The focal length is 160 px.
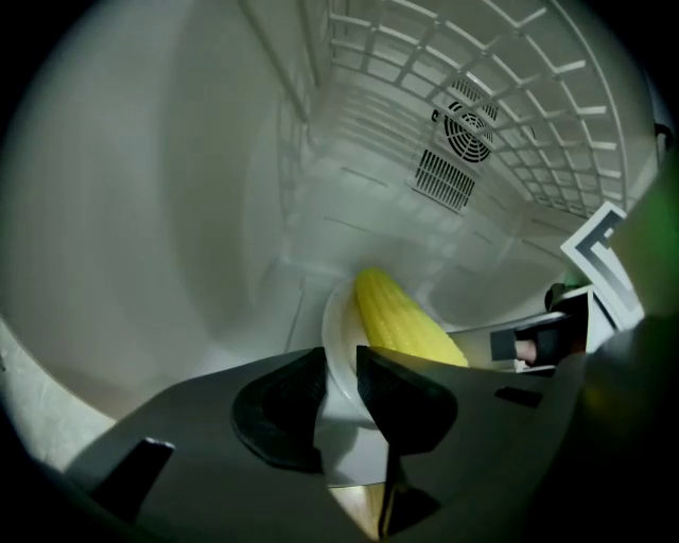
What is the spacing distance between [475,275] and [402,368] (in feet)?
0.839

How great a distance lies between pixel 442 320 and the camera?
0.228 m

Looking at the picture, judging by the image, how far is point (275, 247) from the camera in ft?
0.588

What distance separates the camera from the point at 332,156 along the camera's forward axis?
15.1 centimetres

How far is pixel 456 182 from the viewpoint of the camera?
16.4cm

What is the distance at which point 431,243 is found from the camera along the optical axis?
0.201 m

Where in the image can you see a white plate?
(337, 330)

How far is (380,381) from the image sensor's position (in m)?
0.074

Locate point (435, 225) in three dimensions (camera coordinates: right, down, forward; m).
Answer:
(0.125, -0.060, 0.190)

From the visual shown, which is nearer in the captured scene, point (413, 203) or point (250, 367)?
point (250, 367)

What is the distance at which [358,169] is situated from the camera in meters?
0.159

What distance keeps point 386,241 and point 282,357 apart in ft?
0.567

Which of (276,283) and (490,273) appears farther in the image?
(490,273)

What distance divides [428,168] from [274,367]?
0.768 ft

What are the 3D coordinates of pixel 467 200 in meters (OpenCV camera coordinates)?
(0.171, -0.094, 0.174)

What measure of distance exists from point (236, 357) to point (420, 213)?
23.6 cm

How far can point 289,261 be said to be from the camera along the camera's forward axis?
202 millimetres
